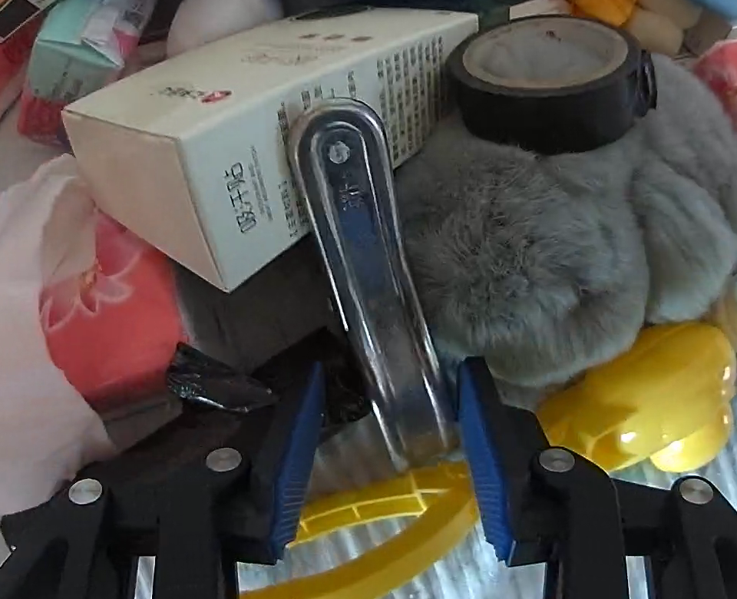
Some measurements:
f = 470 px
How far back from the lens is point (x=87, y=276) in millimeters?
124 mm
How far back from the lens is point (x=403, y=574) in millimeters?
107 mm
How far back from the lens is point (x=332, y=270) in millimeters?
109 mm
